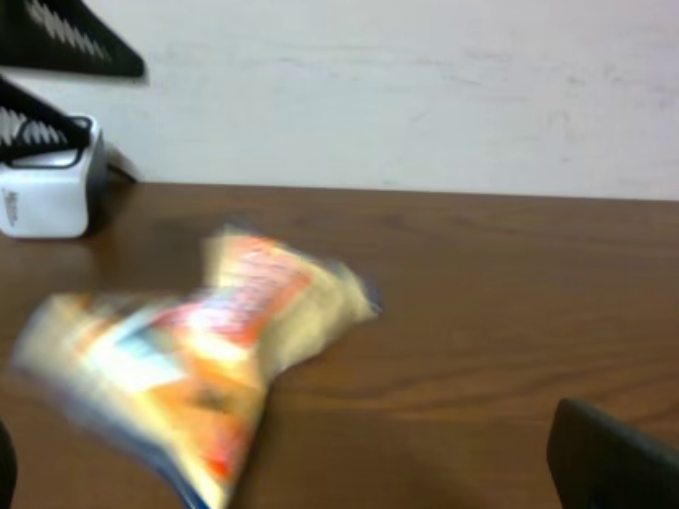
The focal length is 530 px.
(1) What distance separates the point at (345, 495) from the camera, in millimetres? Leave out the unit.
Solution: 272
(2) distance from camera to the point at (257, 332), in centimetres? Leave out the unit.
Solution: 32.4
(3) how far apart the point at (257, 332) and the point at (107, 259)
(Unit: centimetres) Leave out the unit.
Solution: 20.5
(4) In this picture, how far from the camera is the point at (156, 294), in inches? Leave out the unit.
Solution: 16.1
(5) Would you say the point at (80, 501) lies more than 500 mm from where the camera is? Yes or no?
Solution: No
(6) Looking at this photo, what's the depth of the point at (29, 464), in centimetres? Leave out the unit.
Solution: 26.3
